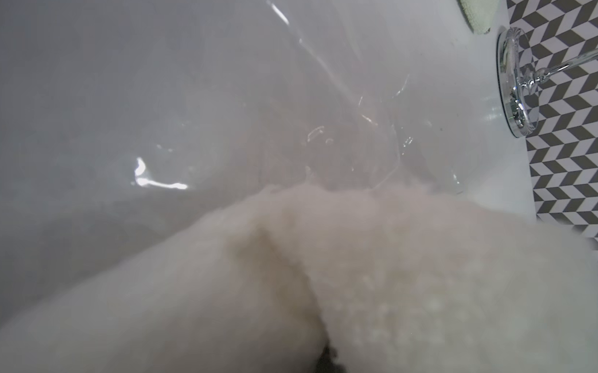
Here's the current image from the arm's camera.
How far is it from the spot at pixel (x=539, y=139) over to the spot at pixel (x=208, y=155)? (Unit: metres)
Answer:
roughly 0.58 m
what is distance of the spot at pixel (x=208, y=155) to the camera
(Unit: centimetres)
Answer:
About 9 cm.
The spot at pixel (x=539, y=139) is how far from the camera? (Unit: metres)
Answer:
Close to 0.42 m.
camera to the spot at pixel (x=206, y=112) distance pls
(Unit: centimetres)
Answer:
Around 9 cm.
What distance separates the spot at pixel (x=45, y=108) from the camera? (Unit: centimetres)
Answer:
The depth is 7 cm.
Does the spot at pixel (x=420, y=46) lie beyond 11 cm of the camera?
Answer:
Yes
